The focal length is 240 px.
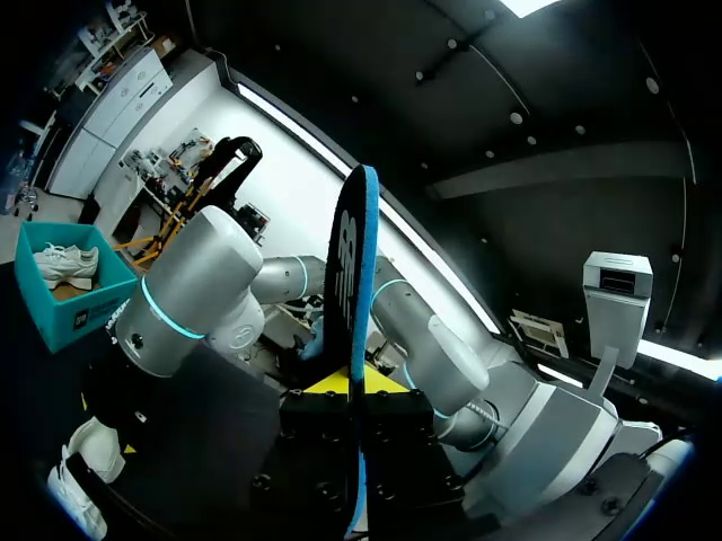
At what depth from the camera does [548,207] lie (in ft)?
6.140

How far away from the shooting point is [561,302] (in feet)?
8.833

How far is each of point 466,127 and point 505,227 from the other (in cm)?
146.1

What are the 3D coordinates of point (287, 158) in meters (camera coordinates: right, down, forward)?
(-0.972, -1.595, 2.838)

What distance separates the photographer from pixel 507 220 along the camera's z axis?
2601mm

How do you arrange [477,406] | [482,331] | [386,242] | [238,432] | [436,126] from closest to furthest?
[477,406], [238,432], [436,126], [386,242], [482,331]

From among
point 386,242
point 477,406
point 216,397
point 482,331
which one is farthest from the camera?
point 482,331

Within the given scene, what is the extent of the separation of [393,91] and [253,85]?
1.802 meters

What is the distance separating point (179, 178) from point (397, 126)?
296.7 cm

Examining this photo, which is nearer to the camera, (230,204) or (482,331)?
(230,204)

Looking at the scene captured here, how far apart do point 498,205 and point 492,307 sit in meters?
2.028

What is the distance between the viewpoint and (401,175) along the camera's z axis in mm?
2985

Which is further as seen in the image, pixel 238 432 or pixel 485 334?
pixel 485 334

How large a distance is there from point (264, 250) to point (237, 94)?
2488mm

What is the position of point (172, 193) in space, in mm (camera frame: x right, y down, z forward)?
(-2203, -980, 2040)

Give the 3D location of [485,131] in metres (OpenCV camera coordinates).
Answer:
(1.223, -1.404, 1.752)

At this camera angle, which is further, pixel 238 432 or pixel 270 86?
pixel 270 86

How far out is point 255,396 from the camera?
0.743 metres

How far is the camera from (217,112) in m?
2.382

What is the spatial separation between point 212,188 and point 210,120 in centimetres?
154.0

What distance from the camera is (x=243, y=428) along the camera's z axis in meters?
0.535

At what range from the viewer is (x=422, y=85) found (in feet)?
5.743

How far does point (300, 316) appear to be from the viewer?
2.737 metres
